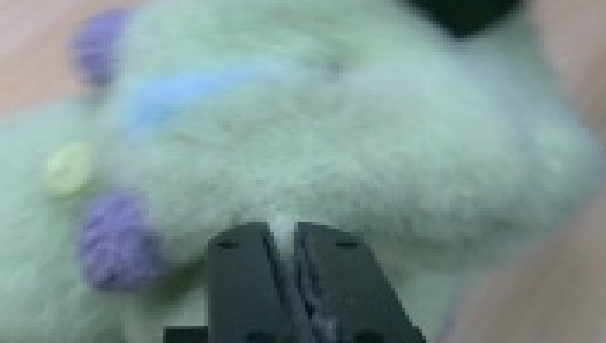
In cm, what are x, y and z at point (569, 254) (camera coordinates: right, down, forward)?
(6.3, 2.0, 18.7)

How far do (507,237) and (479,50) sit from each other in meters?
0.029

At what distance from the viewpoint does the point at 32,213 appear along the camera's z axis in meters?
0.114

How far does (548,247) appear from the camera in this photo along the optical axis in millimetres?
187

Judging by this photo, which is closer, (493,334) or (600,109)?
(493,334)

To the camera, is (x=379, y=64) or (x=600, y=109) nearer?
(x=379, y=64)

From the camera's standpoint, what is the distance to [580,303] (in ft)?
0.587

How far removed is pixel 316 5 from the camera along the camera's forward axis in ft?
0.375

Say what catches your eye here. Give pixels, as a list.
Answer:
- plush toy (320, 143)

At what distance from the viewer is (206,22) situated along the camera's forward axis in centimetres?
10.7

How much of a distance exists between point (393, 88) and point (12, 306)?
0.225 feet

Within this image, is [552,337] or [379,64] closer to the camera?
[379,64]

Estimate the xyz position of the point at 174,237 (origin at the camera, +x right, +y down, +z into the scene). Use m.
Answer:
(-0.017, 0.009, 0.097)

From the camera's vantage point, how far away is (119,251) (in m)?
0.096

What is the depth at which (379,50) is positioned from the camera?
0.124 meters

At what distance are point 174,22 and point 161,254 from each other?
1.31 inches

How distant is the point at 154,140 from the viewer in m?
0.098

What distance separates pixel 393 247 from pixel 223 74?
0.034m
